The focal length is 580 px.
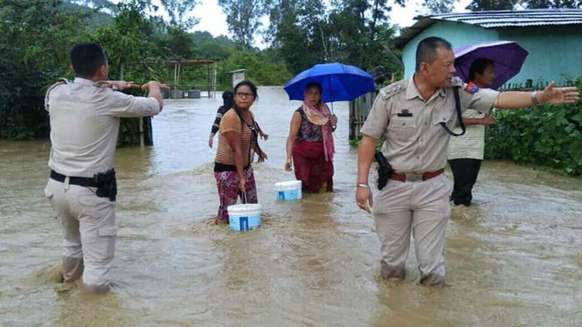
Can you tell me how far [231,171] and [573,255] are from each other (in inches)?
132

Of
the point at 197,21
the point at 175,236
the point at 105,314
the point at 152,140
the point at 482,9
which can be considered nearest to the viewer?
the point at 105,314

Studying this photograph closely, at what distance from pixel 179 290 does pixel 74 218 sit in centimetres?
95

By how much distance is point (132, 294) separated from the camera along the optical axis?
4367 mm

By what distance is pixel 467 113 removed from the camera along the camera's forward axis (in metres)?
6.29

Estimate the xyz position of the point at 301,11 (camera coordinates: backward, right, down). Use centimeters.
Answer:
(-4478, 80, -1167)

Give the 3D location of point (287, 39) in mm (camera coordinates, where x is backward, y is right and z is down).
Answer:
(-45125, -255, -9535)

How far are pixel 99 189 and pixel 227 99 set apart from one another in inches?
178

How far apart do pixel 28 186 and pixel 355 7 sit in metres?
35.0

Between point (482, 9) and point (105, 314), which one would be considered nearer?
point (105, 314)

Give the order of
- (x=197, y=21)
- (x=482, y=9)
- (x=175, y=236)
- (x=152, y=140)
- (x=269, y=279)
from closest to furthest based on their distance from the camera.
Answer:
(x=269, y=279)
(x=175, y=236)
(x=152, y=140)
(x=482, y=9)
(x=197, y=21)

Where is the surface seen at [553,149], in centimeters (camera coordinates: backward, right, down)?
(-952, 427, -23)

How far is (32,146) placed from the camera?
556 inches

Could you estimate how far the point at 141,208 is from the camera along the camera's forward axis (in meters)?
7.54

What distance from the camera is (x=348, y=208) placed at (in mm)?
7297

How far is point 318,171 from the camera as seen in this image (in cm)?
798

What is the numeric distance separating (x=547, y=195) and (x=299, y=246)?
4.00m

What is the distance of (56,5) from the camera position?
15.0 m

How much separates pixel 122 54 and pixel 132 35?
0.54m

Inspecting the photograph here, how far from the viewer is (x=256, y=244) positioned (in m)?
5.72

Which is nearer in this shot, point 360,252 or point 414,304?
point 414,304

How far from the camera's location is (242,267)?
5047 mm

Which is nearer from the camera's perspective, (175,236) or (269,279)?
(269,279)
